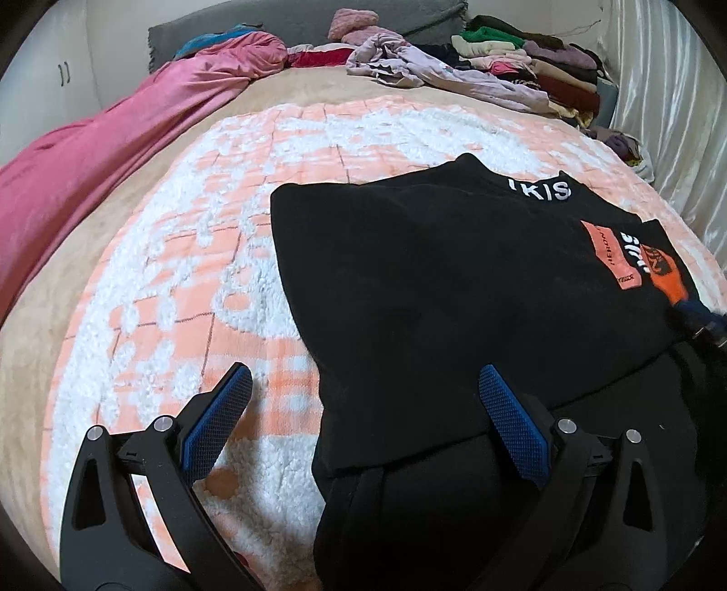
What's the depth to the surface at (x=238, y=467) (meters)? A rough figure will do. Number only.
0.09
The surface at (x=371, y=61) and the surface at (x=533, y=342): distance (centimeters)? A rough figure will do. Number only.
103
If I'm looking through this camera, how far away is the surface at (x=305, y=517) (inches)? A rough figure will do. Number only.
3
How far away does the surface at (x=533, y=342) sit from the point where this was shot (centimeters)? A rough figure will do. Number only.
10
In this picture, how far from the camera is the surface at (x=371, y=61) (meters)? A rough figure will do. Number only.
0.73
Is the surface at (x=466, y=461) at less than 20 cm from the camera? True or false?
true
